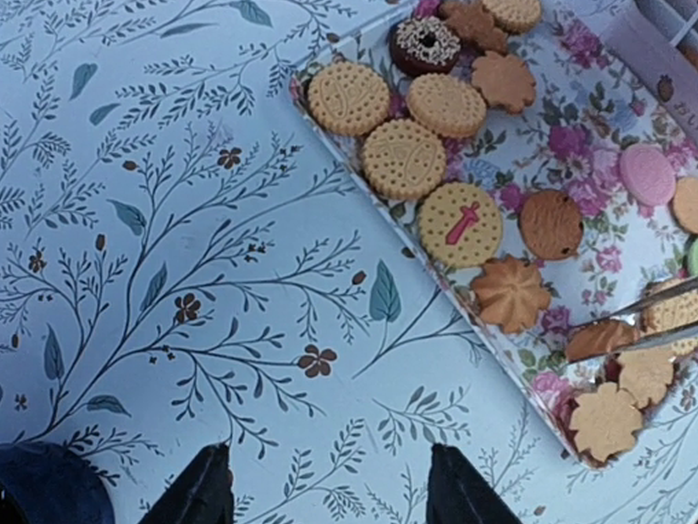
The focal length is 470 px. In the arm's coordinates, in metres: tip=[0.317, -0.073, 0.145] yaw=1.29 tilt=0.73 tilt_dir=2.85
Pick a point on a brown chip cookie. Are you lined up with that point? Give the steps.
Brown chip cookie: pixel (504, 80)
Spot straight below the gripper: (329, 409)
Error right in the image: about 0.110 m
Error up in the image: about 0.187 m
Image right, in the arm's axes = (cos(yaw), sin(yaw)) = (cos(1.29), sin(1.29)) = (0.277, 0.961)
Image up, in the arm's axes = (-sin(yaw), cos(yaw)) = (-0.961, 0.277)
Move = error right * image right + error up * image up = 0.110 * (0.277, 0.961) + 0.187 * (-0.961, 0.277) = (-0.149, 0.158) m
New position = tip + move = (0.317, -0.073) + (-0.149, 0.158) = (0.168, 0.085) m
Distance to move = sqrt((-0.149)^2 + 0.158^2) = 0.217 m
Lined up (within 0.02 m)? 0.217 >= 0.02, so no
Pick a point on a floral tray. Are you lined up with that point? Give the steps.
Floral tray: pixel (594, 107)
Spot straight below the gripper: (329, 409)
Error right in the image: about 0.181 m
Error up in the image: about 0.181 m
Image right, in the arm's axes = (cos(yaw), sin(yaw)) = (cos(1.29), sin(1.29)) = (0.277, 0.961)
Image up, in the arm's axes = (-sin(yaw), cos(yaw)) = (-0.961, 0.277)
Move = error right * image right + error up * image up = 0.181 * (0.277, 0.961) + 0.181 * (-0.961, 0.277) = (-0.124, 0.224) m
New position = tip + move = (0.317, -0.073) + (-0.124, 0.224) = (0.193, 0.151) m
Distance to move = sqrt((-0.124)^2 + 0.224^2) = 0.256 m
Lined up (within 0.02 m)? 0.256 >= 0.02, so no
